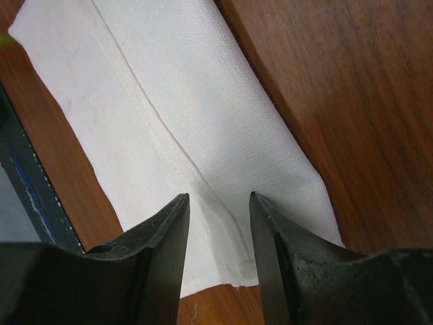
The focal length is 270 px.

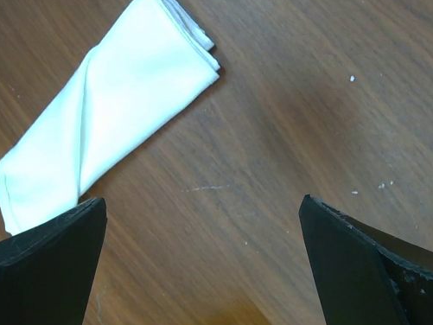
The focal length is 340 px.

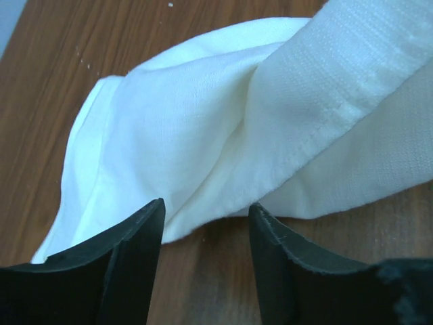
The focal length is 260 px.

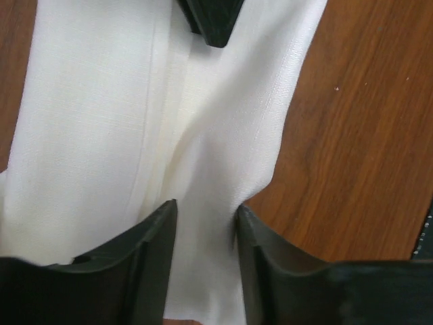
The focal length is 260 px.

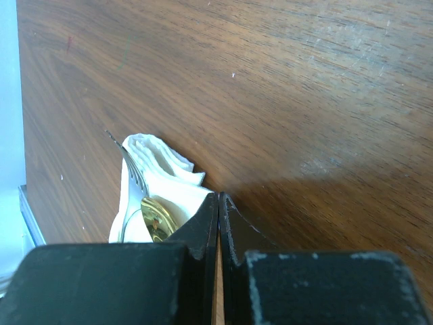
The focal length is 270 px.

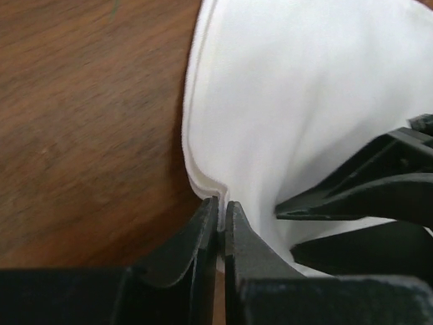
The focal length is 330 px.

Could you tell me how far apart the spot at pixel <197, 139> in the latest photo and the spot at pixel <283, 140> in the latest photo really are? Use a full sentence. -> A string stretched from the spot at pixel <197, 139> in the latest photo to the spot at pixel <283, 140> in the latest photo would measure 5.9 cm.
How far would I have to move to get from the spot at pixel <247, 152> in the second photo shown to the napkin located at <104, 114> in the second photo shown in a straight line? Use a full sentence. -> The direct distance between the spot at pixel <247, 152> in the second photo shown and the napkin located at <104, 114> in the second photo shown works out to 12.8 cm.
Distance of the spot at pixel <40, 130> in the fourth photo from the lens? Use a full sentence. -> The spot at pixel <40, 130> in the fourth photo has a depth from the camera of 14.3 cm.
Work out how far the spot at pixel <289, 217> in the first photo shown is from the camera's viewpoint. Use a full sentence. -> The depth of the spot at pixel <289, 217> in the first photo shown is 13.8 cm.
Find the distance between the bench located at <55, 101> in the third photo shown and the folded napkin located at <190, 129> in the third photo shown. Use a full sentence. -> The distance of the bench located at <55, 101> in the third photo shown from the folded napkin located at <190, 129> in the third photo shown is about 22.0 cm.
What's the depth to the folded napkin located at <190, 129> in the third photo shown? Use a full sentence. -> The folded napkin located at <190, 129> in the third photo shown is at a depth of 14.9 cm.
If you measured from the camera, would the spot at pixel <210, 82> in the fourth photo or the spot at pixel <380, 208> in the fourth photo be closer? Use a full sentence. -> Comparing the spot at pixel <210, 82> in the fourth photo and the spot at pixel <380, 208> in the fourth photo, the smaller distance from the camera belongs to the spot at pixel <210, 82> in the fourth photo.
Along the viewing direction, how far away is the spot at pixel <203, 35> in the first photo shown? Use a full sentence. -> The depth at the spot at pixel <203, 35> in the first photo shown is 12.8 cm.
